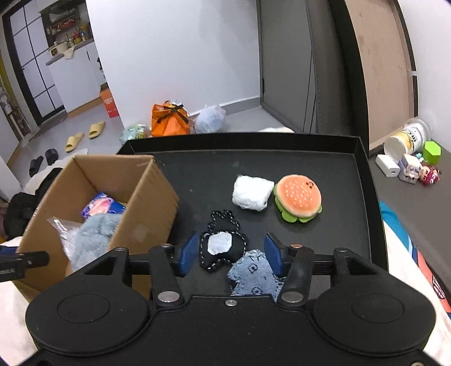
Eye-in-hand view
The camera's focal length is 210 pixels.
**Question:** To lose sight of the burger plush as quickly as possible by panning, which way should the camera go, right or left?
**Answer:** left

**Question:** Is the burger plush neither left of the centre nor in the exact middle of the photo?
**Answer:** yes

